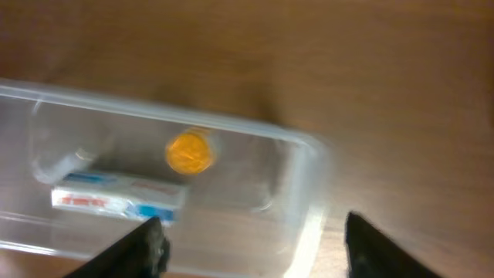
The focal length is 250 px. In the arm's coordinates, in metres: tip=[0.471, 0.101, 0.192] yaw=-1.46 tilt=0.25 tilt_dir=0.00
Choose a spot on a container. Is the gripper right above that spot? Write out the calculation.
Container: at (244, 234)
Going straight down, the gripper lands at: (240, 137)
Gap right in the image ≈ 0.004 m
Gap up in the image ≈ -0.125 m
Image right, in the arm's axes = (cos(yaw), sin(yaw)) = (cos(-1.46), sin(-1.46)) = (0.111, -0.994)
Image up, in the arm's axes = (-sin(yaw), cos(yaw)) = (0.994, 0.111)
Move = gap right × image right + gap up × image up = 0.004 × (0.111, -0.994) + (-0.125) × (0.994, 0.111) = (-0.124, -0.018) m
Target = tip + move = (0.471, 0.101) + (-0.124, -0.018) = (0.347, 0.083) m
Distance to move = √((-0.124)² + (-0.018)²) = 0.125 m
Lined up (within 0.02 m)? 0.125 ≥ 0.02, so no
